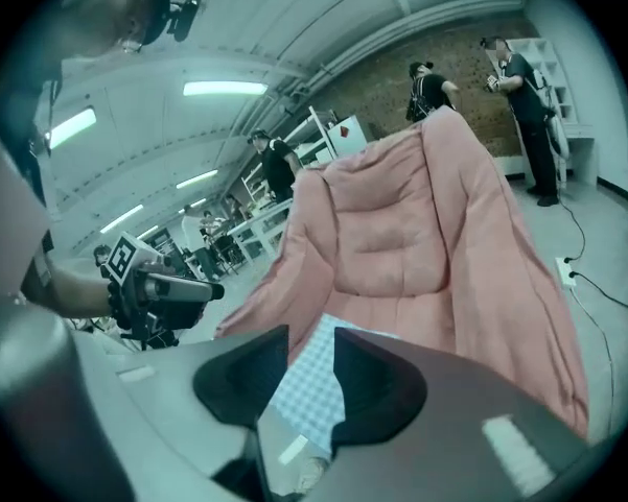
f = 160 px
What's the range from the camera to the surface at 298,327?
Estimated at 16 in.
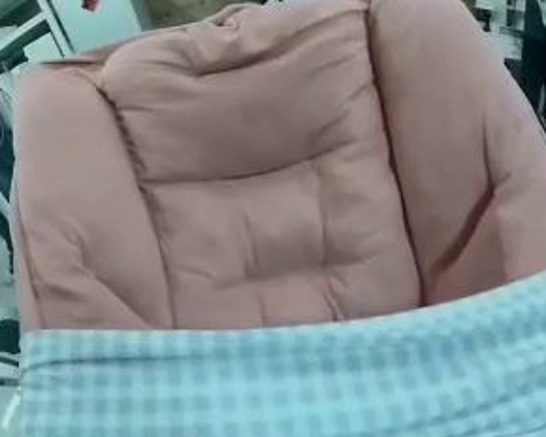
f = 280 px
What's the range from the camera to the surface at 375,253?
Estimated at 15 in.
